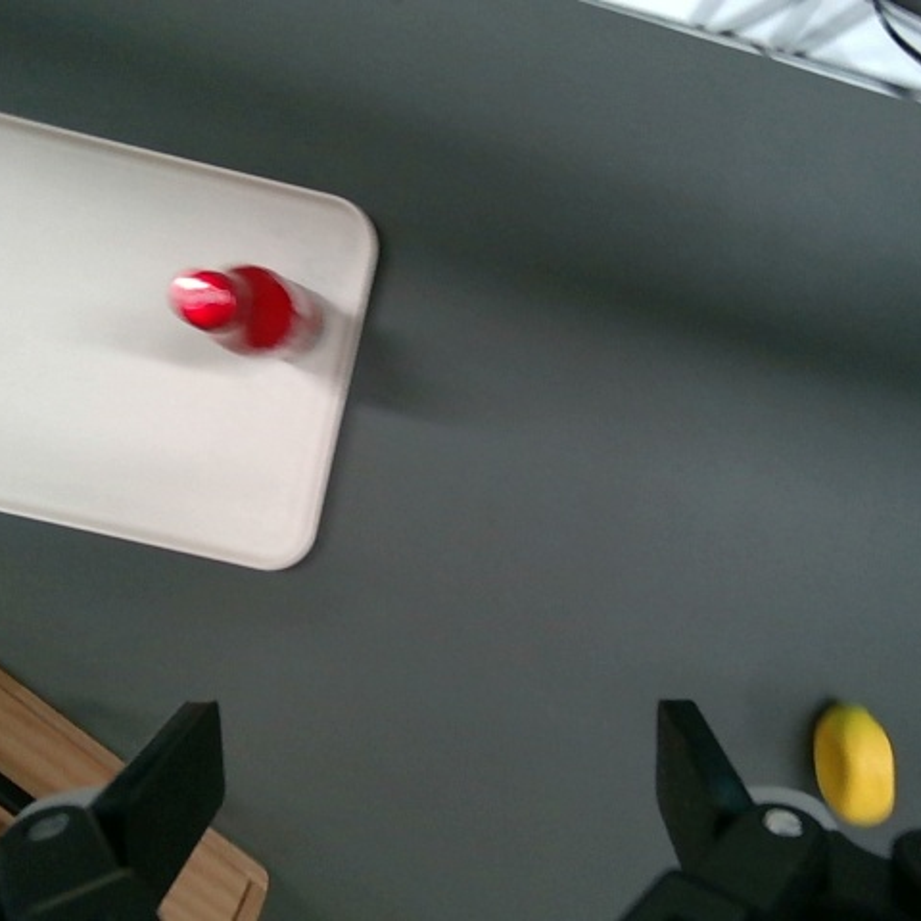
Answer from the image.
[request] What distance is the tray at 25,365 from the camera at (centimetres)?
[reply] 51.5 cm
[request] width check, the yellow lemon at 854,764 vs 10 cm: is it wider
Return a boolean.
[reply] false
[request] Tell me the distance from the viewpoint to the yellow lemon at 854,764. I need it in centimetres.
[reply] 52.8 cm
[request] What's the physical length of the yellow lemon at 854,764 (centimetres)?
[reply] 8.6 cm
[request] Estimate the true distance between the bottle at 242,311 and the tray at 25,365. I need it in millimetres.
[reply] 255 mm
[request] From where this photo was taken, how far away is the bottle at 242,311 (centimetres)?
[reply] 36.0 cm
